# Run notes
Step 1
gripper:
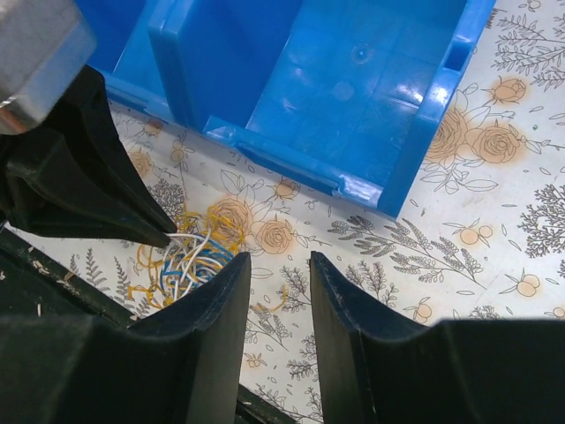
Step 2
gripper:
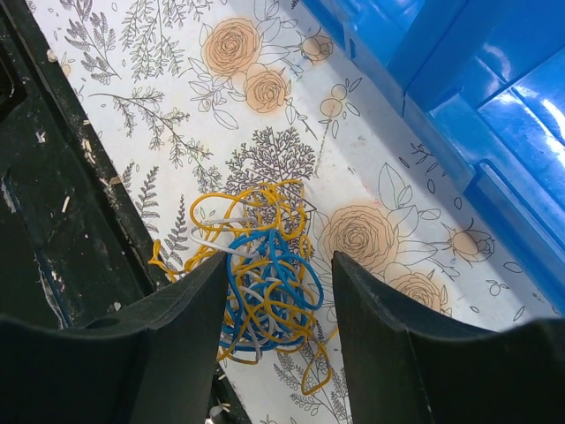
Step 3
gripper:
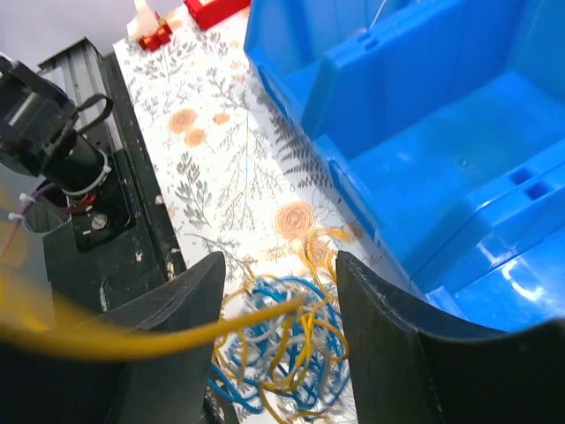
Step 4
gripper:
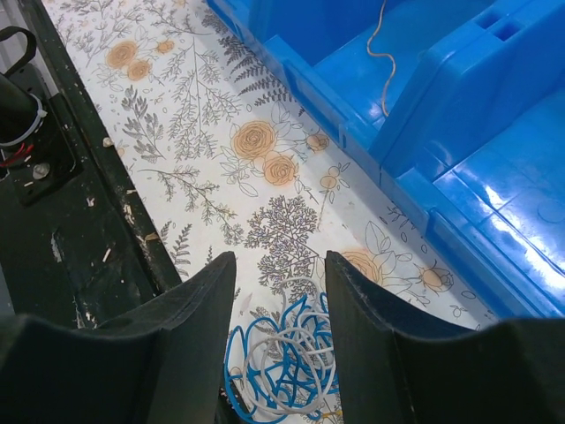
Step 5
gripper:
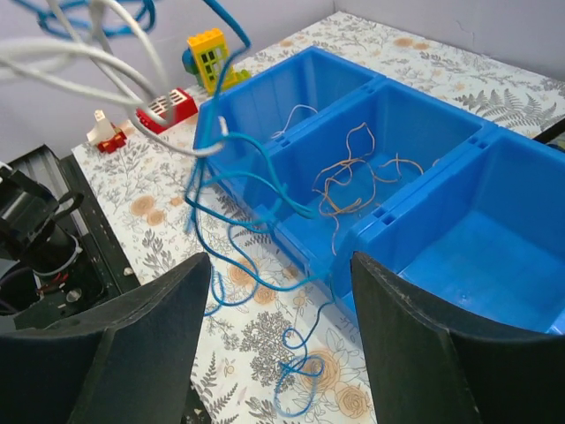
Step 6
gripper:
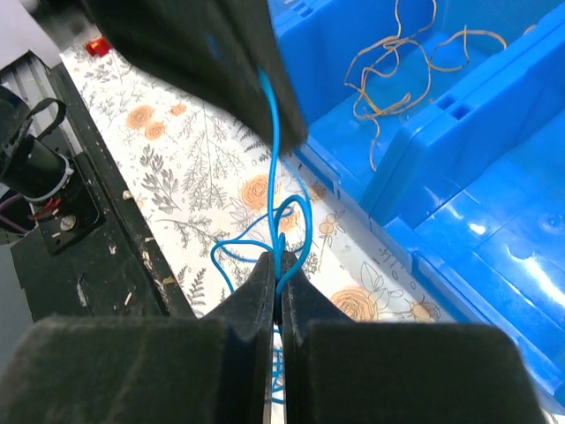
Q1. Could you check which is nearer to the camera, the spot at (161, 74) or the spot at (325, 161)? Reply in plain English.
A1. The spot at (161, 74) is closer.

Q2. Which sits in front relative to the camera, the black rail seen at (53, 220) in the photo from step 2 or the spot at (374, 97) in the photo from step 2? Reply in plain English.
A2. That would be the spot at (374, 97) in the photo from step 2.

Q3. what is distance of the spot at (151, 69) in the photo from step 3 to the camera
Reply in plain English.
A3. Depth: 20.1 in.

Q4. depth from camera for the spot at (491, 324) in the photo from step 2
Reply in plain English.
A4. It's 6.6 in away.

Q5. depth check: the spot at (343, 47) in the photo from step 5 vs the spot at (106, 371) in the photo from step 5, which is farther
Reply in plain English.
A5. The spot at (343, 47) in the photo from step 5 lies farther out.

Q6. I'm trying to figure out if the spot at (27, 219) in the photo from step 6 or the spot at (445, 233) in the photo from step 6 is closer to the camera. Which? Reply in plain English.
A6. The spot at (445, 233) in the photo from step 6, I think.

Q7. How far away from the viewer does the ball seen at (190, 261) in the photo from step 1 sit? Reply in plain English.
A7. 11.4 in.

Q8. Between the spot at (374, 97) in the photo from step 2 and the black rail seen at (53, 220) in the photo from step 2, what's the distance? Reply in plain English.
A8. Looks like 9.5 in.

